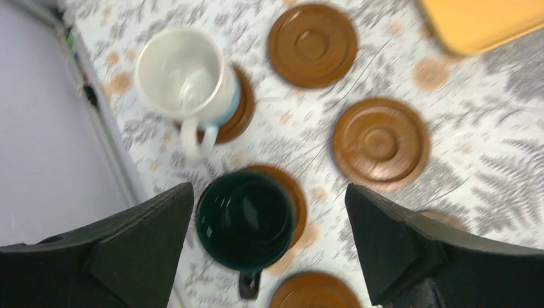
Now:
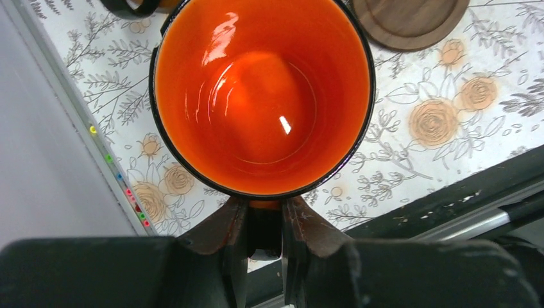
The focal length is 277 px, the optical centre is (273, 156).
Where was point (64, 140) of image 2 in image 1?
out of view
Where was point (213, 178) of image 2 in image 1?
moved
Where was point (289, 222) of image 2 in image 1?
on the gripper
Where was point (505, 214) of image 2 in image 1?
out of view
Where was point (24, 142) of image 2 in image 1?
out of view
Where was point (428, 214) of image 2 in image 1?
out of view
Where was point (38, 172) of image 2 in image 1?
out of view
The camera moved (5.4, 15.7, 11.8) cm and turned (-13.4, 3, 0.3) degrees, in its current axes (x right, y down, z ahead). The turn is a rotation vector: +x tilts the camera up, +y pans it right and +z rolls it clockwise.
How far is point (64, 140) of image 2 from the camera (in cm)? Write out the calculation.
In image 1: out of view, so can't triangulate
Estimated depth ≈ 25.8 cm
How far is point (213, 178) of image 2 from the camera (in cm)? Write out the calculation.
In image 1: it moved, so can't triangulate
Estimated depth ≈ 11.1 cm
